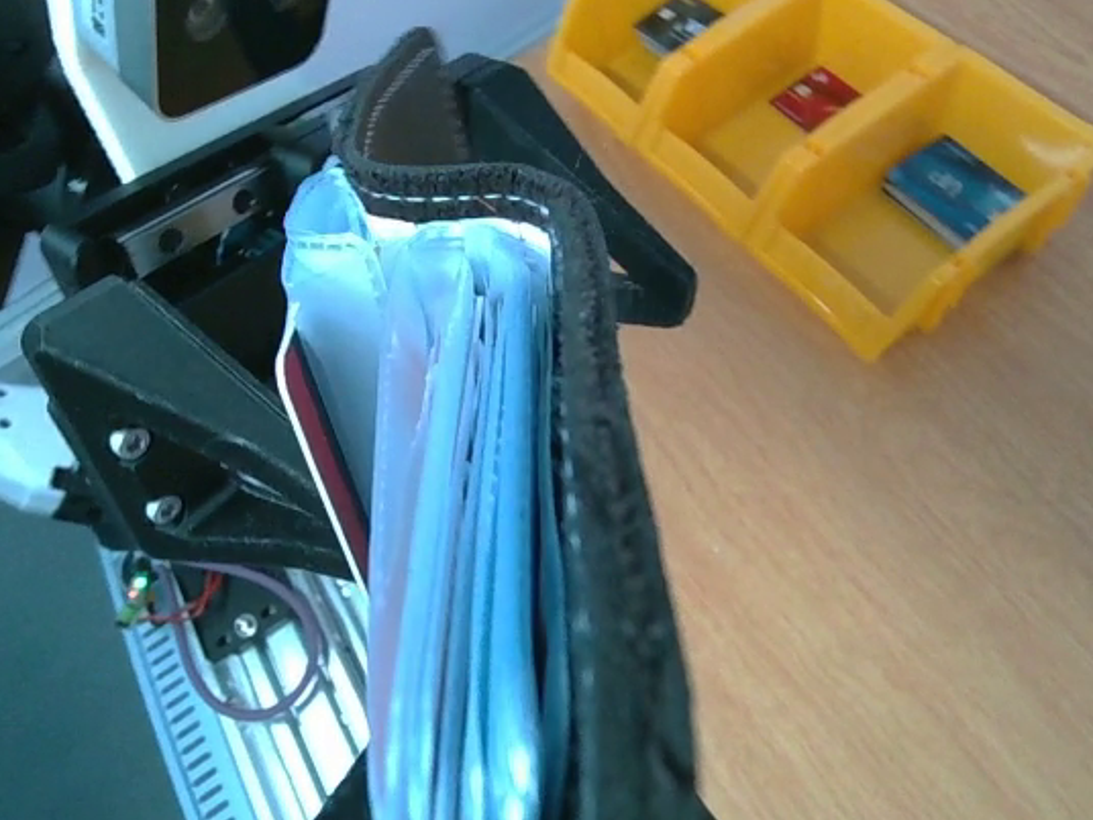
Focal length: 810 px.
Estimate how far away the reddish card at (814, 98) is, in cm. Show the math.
Physical span ≈ 5.1 cm
Opposite edges: (788, 118), (839, 80)
Span in the image = √((839 − 788)² + (118 − 80)²) = 64 px
Depth = focal length × physical span / span in the image = 810 × 5.1 / 64 = 64.5 cm
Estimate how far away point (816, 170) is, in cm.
51.0
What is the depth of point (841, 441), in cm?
50.5
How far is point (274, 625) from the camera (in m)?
0.534
